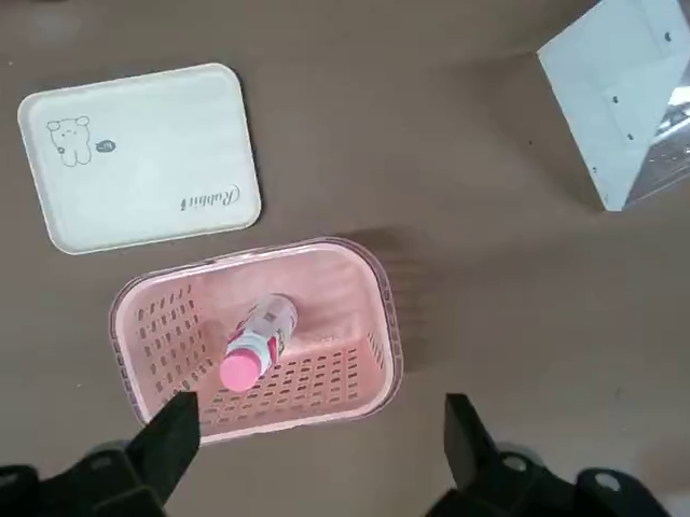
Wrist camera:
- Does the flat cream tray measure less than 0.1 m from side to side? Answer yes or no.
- No
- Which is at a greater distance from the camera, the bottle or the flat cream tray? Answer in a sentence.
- The flat cream tray is further.
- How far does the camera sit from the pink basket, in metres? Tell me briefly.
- About 0.452 m.
